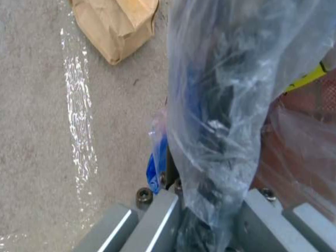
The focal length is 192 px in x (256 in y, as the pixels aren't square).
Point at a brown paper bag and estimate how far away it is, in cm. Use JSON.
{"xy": [115, 24], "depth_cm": 30.6}
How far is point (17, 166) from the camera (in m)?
0.338
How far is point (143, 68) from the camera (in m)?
0.381
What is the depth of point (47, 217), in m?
0.355
